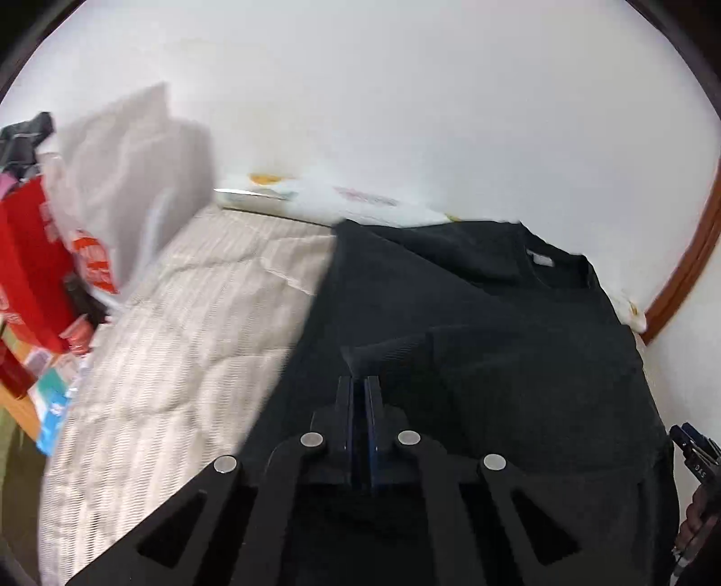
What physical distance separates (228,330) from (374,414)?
0.144 meters

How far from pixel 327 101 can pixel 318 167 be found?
90 mm

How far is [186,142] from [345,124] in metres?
0.213

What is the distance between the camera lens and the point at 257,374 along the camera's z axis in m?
0.174

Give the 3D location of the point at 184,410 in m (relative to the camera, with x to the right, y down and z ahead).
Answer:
(-0.108, 0.062, 0.142)

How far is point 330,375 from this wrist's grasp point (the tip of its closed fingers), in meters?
0.037

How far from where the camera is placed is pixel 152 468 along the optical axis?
0.359ft

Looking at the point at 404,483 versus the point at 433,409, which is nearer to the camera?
the point at 404,483

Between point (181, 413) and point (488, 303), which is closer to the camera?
point (181, 413)

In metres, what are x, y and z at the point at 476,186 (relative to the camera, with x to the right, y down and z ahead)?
(0.160, -0.169, 0.323)

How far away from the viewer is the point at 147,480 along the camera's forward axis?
10.3cm

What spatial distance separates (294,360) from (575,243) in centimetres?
47.6

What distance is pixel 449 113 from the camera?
262 millimetres

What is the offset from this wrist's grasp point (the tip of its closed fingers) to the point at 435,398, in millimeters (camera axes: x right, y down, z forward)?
(50, 21, 36)

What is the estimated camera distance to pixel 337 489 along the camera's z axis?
6.5 cm

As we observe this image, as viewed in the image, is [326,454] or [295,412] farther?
[295,412]

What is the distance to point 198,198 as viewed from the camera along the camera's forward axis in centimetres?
32.6

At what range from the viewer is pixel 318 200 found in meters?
0.306

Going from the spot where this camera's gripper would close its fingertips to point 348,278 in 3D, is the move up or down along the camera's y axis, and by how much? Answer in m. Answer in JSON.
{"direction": "up", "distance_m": 0.062}

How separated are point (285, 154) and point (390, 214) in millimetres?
159

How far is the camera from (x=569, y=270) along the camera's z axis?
336 mm

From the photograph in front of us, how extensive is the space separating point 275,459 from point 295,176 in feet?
1.119

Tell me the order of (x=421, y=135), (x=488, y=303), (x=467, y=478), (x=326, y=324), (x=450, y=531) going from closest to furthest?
(x=450, y=531) < (x=467, y=478) < (x=326, y=324) < (x=488, y=303) < (x=421, y=135)

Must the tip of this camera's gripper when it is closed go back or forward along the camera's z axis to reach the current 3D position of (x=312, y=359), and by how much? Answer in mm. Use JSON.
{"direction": "forward", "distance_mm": 42}

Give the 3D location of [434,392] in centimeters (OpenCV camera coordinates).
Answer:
(5.0, 5.2, 16.9)

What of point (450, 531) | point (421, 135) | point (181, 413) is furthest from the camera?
point (421, 135)

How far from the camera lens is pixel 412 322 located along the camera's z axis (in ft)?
0.671
